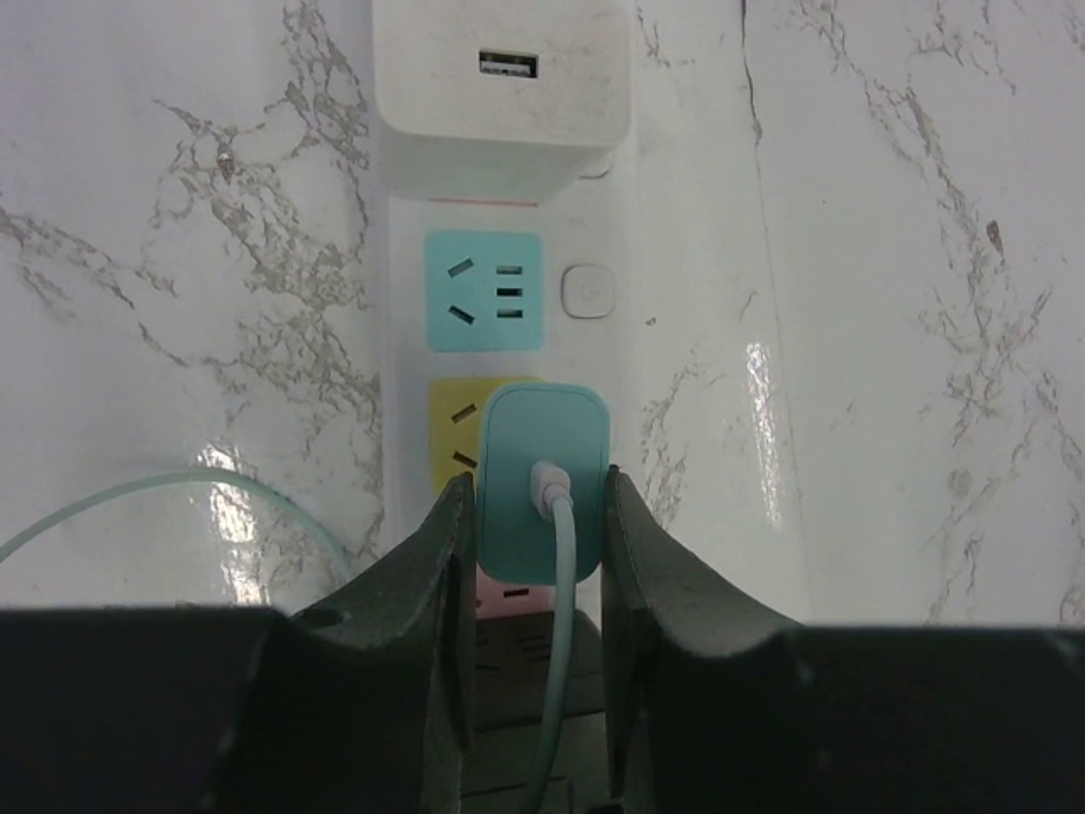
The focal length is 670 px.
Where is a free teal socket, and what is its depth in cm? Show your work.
Position in the image: (484, 292)
Endpoints: (484, 231), (484, 351)
Size in pixels = 351 - 231 = 120 px
Physical size ≈ 3.4 cm
Depth = focal length × physical size / size in pixels = 670 × 3.4 / 120 = 19.0 cm
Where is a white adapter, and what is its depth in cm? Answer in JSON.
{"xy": [504, 77], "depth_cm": 13.4}
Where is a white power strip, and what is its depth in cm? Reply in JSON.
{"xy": [585, 365], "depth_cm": 20.2}
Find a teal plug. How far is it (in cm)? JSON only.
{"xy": [536, 453], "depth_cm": 13.8}
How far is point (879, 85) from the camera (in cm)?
26.1
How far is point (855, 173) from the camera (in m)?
0.26
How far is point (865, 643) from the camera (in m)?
0.03
